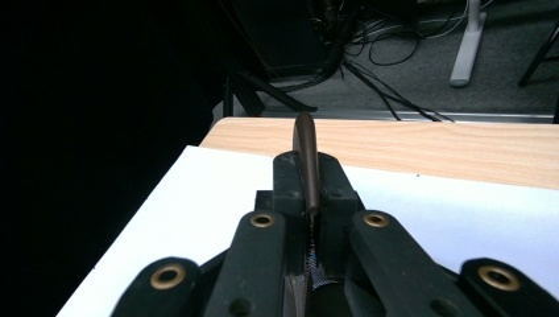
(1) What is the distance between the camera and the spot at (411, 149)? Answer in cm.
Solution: Maybe 35.3 centimetres.
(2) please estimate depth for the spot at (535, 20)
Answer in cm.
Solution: Estimated at 124.7 centimetres.
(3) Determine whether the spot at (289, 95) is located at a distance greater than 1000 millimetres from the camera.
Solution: Yes.
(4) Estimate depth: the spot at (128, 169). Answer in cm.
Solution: The spot at (128, 169) sits about 117.5 centimetres away.
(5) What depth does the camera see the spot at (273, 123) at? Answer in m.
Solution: Looks like 0.510 metres.
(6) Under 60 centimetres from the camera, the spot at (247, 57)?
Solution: No.
